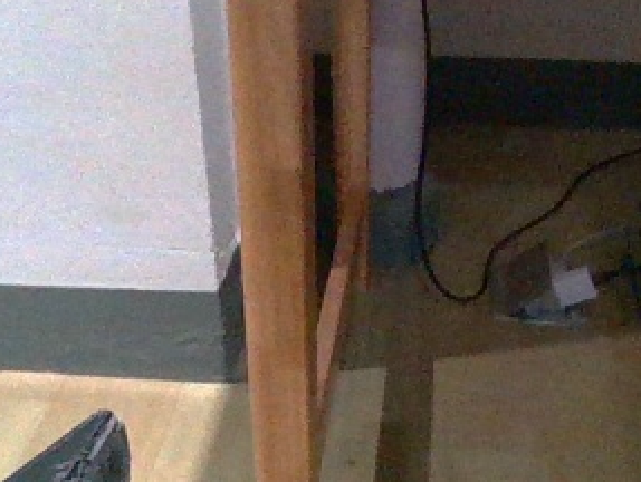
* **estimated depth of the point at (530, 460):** 0.791 meters
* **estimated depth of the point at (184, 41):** 0.743 meters
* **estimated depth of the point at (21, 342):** 0.957 meters
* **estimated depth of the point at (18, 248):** 0.889 meters
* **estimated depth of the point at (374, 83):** 0.895 meters
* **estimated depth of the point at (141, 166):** 0.821 meters
